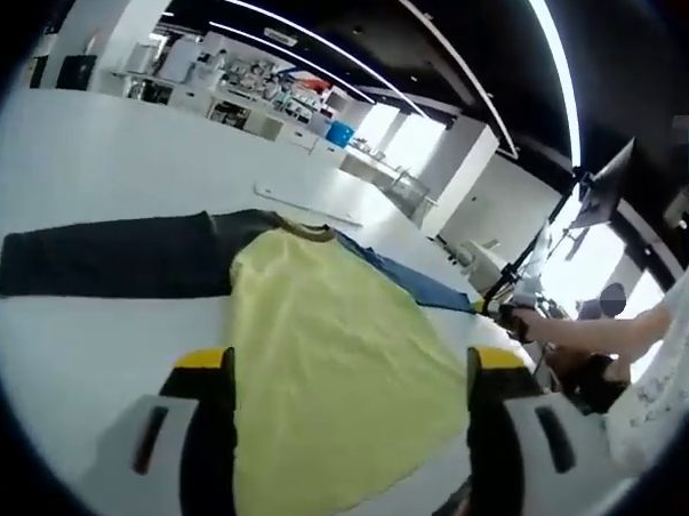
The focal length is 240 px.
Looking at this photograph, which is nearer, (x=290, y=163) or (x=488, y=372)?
(x=488, y=372)

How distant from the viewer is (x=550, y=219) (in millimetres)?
731

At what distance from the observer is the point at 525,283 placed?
0.474 metres

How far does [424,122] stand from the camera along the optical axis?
17.470 ft

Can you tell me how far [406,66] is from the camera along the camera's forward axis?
3483 millimetres

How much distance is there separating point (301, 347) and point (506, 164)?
19.215 feet

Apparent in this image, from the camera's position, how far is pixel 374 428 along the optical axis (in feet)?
0.630

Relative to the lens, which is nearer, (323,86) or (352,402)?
(352,402)

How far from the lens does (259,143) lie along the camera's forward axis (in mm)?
815

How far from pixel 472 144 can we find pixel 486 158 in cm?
57.1

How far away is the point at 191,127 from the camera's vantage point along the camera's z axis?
589 mm

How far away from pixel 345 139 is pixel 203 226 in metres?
2.674

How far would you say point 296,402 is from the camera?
0.181 m

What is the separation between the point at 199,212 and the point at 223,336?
8.25 inches

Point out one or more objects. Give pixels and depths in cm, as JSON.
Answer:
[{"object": "yellow shirt", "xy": [329, 359], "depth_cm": 24.1}]

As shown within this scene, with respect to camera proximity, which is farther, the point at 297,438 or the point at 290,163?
the point at 290,163

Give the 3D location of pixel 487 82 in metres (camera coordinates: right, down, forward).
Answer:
(2.132, -2.607, 2.401)

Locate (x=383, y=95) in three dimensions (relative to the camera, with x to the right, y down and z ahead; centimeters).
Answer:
(109.8, -466.7, 572.1)
